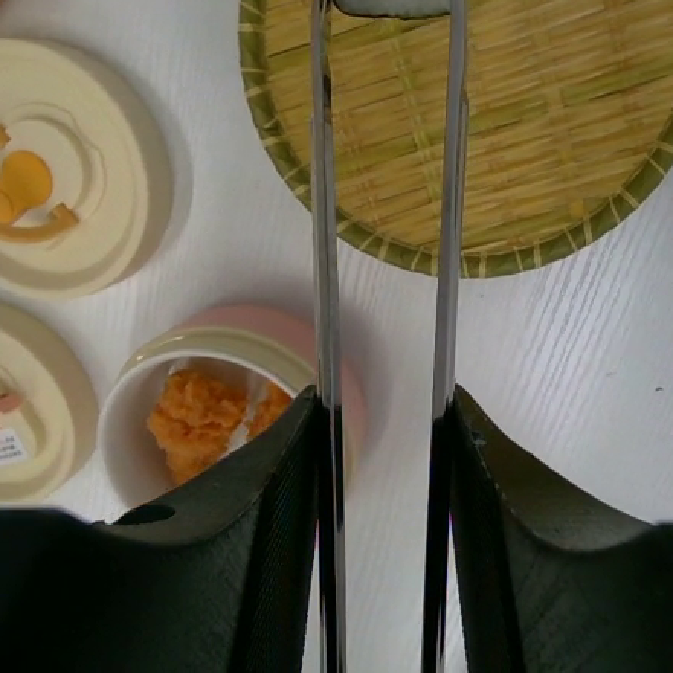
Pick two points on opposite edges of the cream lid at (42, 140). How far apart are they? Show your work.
Actual size ≈ 11.4 cm
Opposite edges: (42, 41), (42, 296)
Apparent size = 296 - 41 = 255 px
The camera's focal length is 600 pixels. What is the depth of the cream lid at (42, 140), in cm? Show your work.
Depth = focal length * actual size / apparent size = 600 * 11.4 / 255 = 26.8 cm
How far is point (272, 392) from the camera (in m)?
0.27
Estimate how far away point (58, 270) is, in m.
0.28
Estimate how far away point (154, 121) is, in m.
0.27
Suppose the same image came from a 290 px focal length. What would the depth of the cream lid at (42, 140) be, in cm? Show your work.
Depth = focal length * actual size / apparent size = 290 * 11.4 / 255 = 13.0 cm
